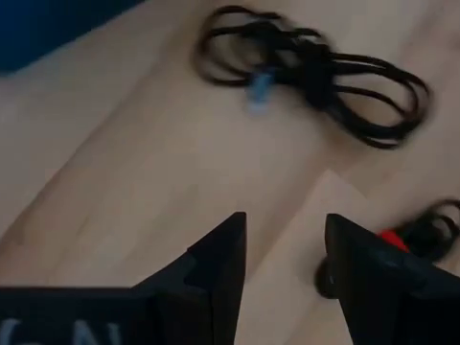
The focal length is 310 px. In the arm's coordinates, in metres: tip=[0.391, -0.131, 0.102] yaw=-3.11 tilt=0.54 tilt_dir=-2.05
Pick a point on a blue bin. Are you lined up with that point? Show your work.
Blue bin: pixel (7, 30)
Spot straight below the gripper: (232, 220)
Gap right in the picture ~ -0.120 m
Gap up in the picture ~ 0.095 m
Picture right, in the arm's axes = (cos(yaw), sin(yaw)) = (cos(-3.11), sin(-3.11)) = (-1.000, -0.032)
Picture up, in the arm's axes = (-sin(yaw), cos(yaw)) = (0.032, -1.000)
Move = gap right * picture right + gap up * picture up = -0.120 * (-1.000, -0.032) + 0.095 * (0.032, -1.000) = (0.123, -0.091) m
Target = tip + move = (0.391, -0.131) + (0.123, -0.091) = (0.514, -0.222) m
Distance to move = sqrt(0.123**2 + (-0.091)**2) = 0.153 m
Lined up (within 0.02 m)? 0.153 >= 0.02, so no
